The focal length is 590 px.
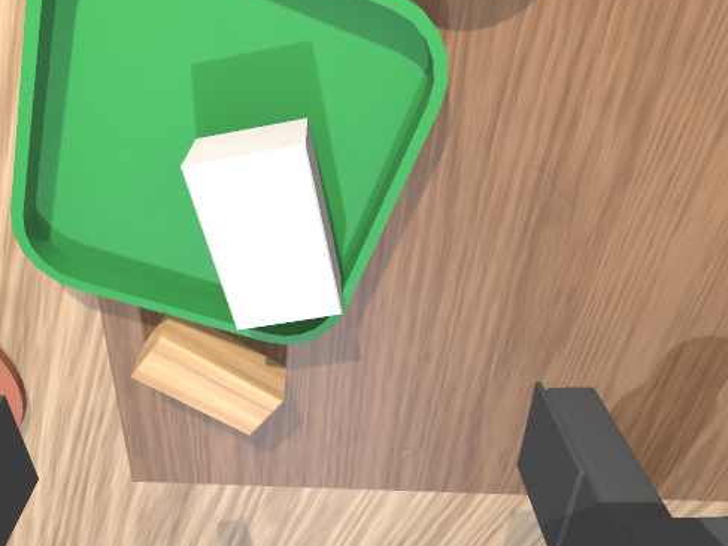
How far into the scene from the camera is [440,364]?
0.766ft

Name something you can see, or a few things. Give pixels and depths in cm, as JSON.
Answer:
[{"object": "tray", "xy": [191, 72], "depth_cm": 16.7}, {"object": "block", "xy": [266, 223], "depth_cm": 16.7}]

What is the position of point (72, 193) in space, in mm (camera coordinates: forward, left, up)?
(183, 93, 25)

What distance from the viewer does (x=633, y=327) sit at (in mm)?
229

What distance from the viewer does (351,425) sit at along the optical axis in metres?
0.249

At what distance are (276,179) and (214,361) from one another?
0.077 metres

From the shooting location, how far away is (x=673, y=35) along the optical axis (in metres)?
0.173

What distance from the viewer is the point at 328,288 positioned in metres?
0.180

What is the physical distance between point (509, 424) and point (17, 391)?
0.667 feet

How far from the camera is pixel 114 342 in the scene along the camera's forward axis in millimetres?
219

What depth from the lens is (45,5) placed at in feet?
0.489

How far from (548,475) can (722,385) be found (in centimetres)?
17.9

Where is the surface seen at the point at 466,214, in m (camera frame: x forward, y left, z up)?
(0.199, -0.034, 0.020)

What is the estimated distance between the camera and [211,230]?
0.167 m

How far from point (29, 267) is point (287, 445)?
0.126m
